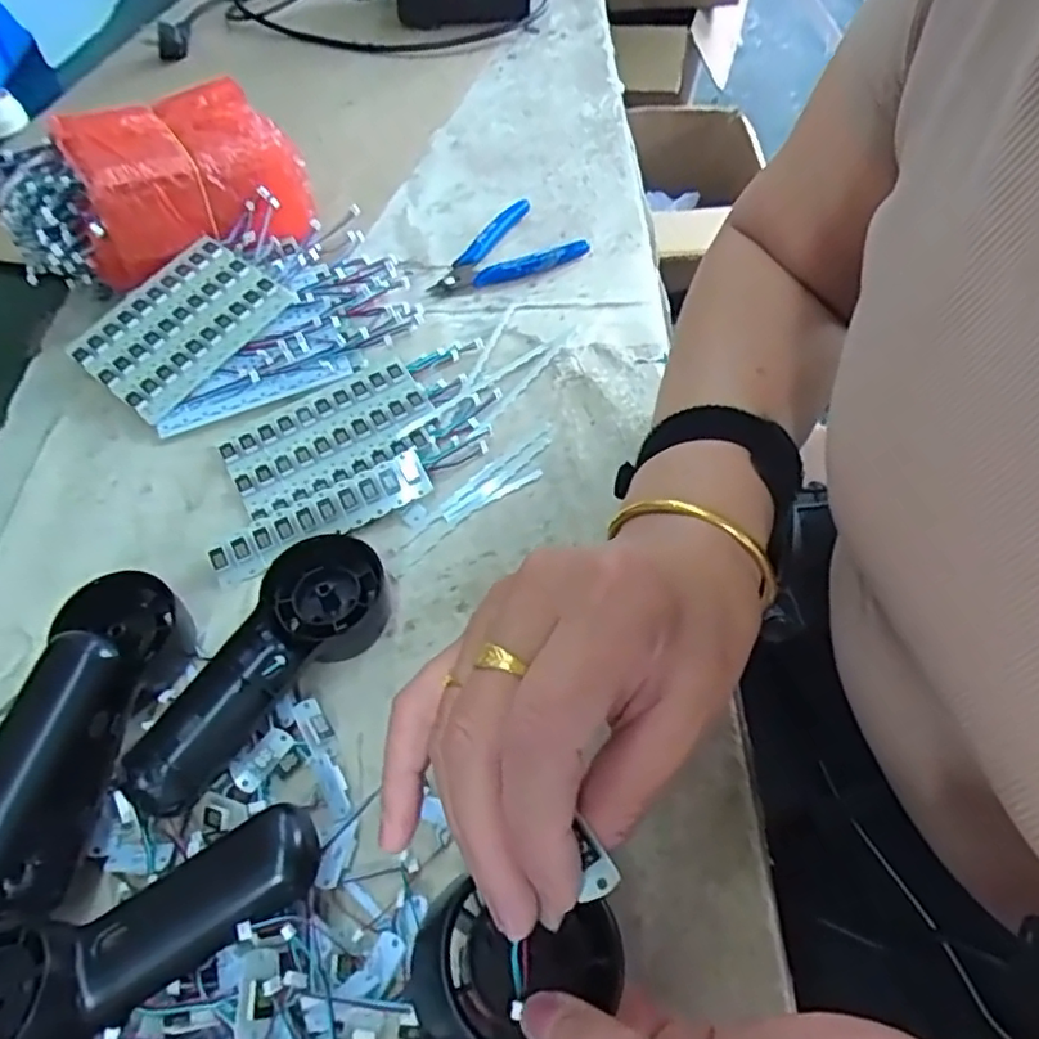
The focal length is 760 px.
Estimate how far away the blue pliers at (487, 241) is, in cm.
56.9
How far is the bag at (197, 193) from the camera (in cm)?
55.4
